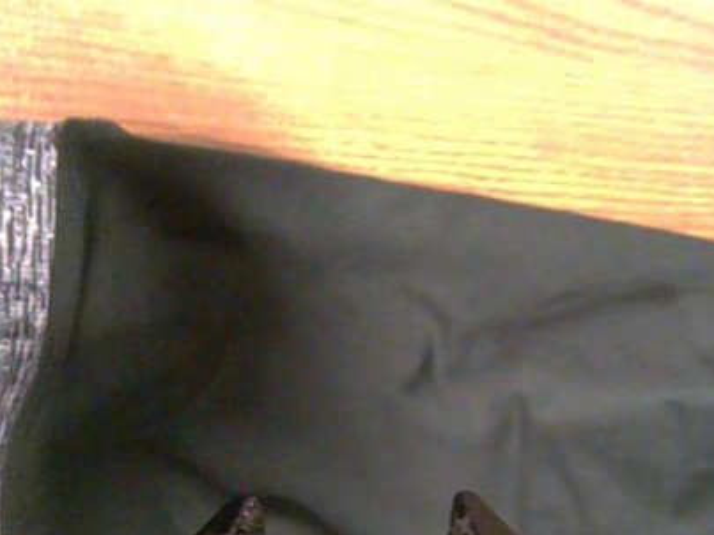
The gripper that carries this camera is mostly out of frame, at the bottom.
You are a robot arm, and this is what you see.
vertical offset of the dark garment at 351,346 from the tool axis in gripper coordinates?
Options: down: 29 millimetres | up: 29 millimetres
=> down: 29 millimetres
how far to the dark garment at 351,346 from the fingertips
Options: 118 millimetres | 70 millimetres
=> 118 millimetres
